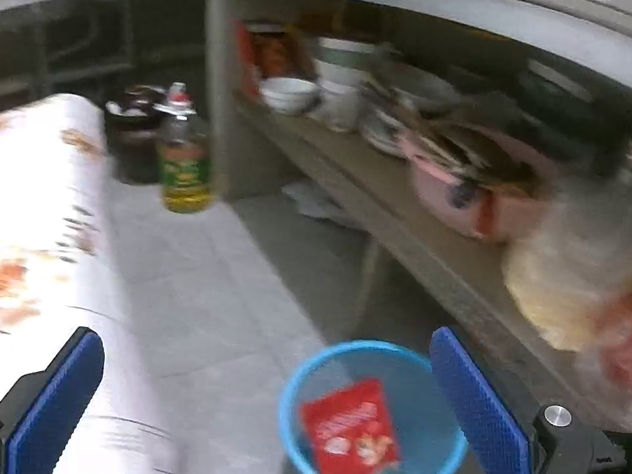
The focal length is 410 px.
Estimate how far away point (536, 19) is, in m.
0.248
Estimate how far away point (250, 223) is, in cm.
114.6
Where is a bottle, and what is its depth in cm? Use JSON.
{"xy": [182, 133], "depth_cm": 107.3}
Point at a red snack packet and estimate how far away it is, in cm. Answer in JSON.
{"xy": [347, 425], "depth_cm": 55.4}
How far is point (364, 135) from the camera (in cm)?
77.3
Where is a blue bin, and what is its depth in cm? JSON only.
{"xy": [431, 440], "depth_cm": 50.2}
